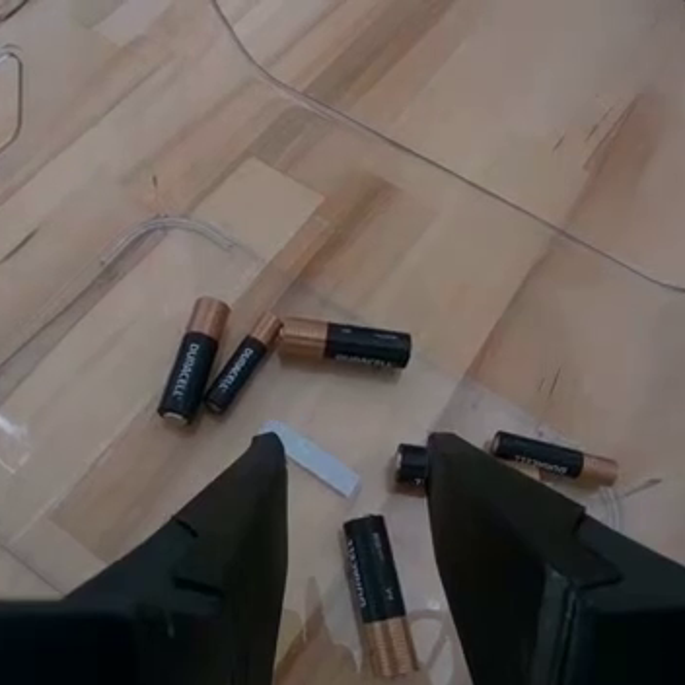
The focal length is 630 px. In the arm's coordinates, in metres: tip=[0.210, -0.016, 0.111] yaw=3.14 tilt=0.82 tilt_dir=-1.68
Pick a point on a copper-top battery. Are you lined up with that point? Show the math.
Copper-top battery: pixel (372, 588)
Where the gripper would land if it went straight down: (278, 569)
Error right in the picture ≈ 0.029 m
Error up in the picture ≈ -0.008 m
Picture right, in the arm's axes = (cos(yaw), sin(yaw)) = (cos(3.14), sin(3.14)) = (-1.000, 0.002)
Picture up, in the arm's axes = (-sin(yaw), cos(yaw)) = (-0.002, -1.000)
Move = error right × picture right + error up × picture up = 0.029 × (-1.000, 0.002) + (-0.008) × (-0.002, -1.000) = (-0.029, 0.008) m
Goal = tip + move = (0.210, -0.016) + (-0.029, 0.008) = (0.181, -0.008) m
Length of the move = √((-0.029)² + 0.008²) = 0.030 m
Lined up (within 0.02 m)? 0.030 ≥ 0.02, so no
